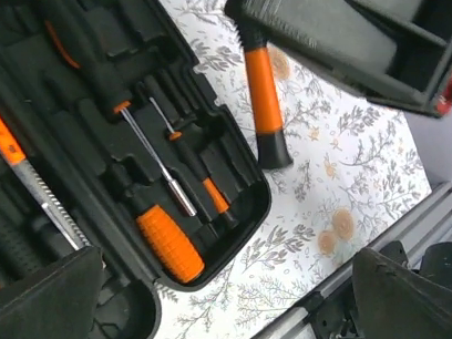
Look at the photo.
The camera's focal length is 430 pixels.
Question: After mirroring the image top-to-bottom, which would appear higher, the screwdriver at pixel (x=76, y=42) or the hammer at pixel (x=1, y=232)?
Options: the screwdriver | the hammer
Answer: the hammer

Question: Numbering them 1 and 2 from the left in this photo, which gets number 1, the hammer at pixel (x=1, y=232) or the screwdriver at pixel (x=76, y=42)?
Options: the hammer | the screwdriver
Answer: the hammer

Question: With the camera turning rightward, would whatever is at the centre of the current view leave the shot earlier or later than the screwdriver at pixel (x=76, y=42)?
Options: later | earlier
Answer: later

